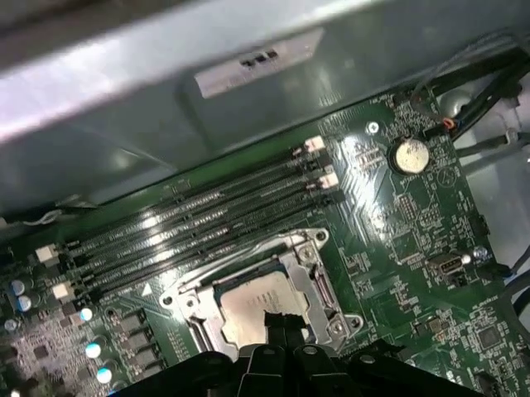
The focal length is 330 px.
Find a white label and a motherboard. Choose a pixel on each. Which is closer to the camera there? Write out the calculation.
White label: pixel (284, 54), depth ≈ 7.7 cm
Motherboard: pixel (343, 222), depth ≈ 19.3 cm
Compare the depths: 7.7 < 19.3
Answer: white label
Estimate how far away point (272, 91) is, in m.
0.104
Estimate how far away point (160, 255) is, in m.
0.184
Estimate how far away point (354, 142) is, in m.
0.192
